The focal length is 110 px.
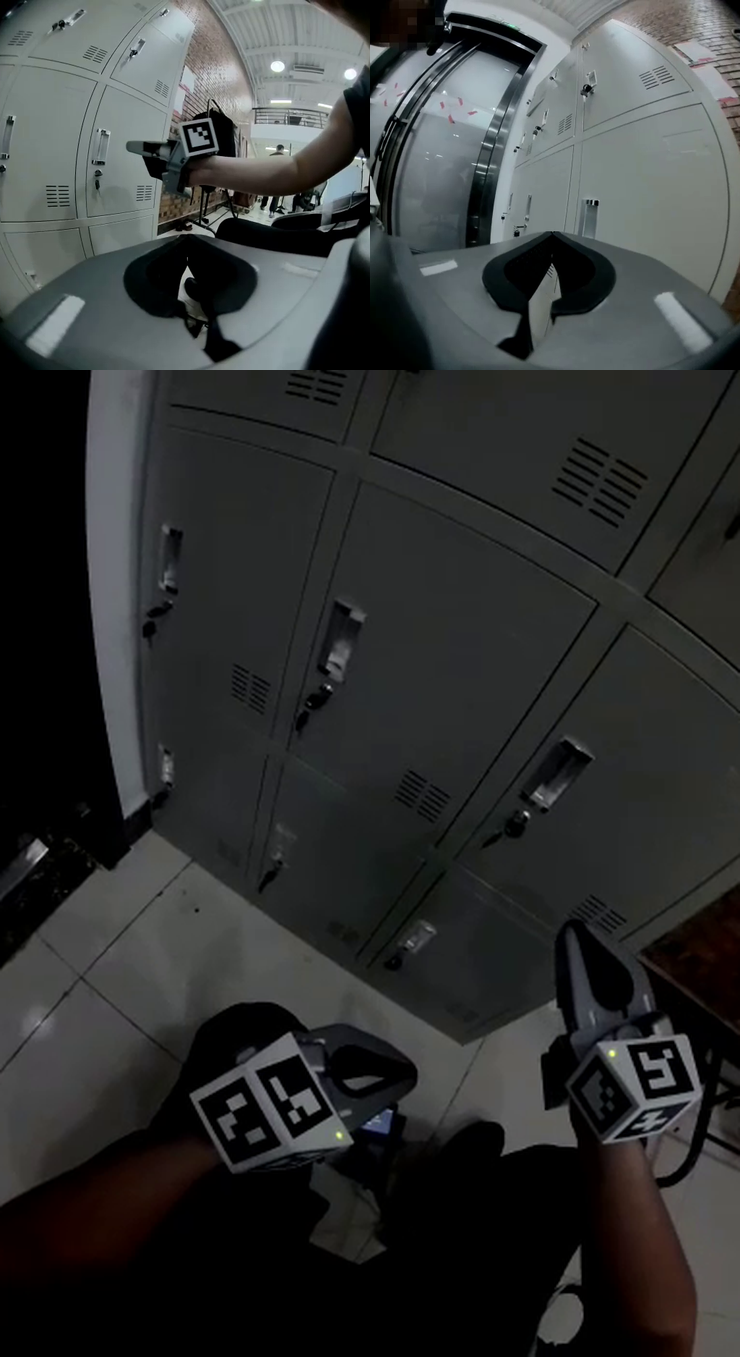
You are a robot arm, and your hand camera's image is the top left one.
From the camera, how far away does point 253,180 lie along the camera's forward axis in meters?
0.192

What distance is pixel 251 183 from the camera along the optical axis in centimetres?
19.5

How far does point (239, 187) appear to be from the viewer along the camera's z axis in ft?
0.682

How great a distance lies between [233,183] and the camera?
8.15 inches

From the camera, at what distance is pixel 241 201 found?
2545 millimetres

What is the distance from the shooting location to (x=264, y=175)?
18.5cm

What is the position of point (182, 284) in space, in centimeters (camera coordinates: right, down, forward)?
(-2.8, 70.7, 61.2)

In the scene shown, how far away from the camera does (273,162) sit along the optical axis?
0.598ft

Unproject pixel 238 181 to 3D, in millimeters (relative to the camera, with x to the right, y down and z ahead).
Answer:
(105, -8, 201)

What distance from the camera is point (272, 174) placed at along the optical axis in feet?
0.589

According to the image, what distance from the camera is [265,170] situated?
185mm

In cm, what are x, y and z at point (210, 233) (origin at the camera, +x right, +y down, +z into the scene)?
(32.4, 64.9, 134.8)
